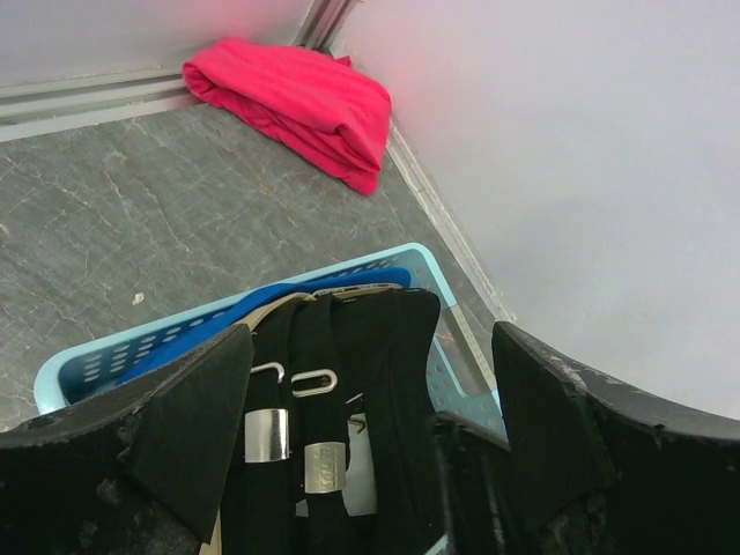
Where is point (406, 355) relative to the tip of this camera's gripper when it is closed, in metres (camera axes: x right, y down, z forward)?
(0.026, 0.044, 0.214)

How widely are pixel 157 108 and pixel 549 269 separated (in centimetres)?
41.9

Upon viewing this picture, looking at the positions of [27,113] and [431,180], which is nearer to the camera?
[27,113]

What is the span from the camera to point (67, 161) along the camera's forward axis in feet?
1.138

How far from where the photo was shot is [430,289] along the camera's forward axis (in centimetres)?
39.9

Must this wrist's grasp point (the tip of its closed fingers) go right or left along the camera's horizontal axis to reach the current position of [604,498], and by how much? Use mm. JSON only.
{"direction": "right", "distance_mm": 41}

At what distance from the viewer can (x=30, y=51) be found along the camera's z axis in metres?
0.366

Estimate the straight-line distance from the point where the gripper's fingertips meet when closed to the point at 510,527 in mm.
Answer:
104

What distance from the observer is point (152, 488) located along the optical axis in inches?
3.20

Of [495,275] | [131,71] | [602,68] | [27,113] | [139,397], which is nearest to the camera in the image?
[139,397]

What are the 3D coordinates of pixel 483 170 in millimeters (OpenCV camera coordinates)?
(118, -117, 497)

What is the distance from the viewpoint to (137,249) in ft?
1.150

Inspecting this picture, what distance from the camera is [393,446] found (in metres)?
0.339

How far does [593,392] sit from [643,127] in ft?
1.241

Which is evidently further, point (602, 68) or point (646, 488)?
point (602, 68)

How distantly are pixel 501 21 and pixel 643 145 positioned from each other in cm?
17.8

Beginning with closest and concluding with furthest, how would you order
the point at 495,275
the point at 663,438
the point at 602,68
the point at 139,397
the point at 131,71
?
the point at 663,438, the point at 139,397, the point at 602,68, the point at 131,71, the point at 495,275

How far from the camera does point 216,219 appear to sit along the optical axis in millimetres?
396

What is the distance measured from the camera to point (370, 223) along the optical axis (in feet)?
1.611

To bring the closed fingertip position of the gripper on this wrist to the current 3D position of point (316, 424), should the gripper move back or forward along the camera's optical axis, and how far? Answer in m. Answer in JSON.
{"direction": "forward", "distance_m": 0.055}

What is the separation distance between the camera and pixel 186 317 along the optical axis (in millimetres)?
268

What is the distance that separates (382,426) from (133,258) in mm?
230

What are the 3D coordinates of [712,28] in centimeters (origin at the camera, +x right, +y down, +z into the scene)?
(24.8, -18.3, 33.0)

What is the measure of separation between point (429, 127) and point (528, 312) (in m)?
0.244

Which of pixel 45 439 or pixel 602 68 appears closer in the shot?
pixel 45 439

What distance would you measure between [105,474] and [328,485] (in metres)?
0.146

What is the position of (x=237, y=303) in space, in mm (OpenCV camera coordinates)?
(-83, 16, 267)
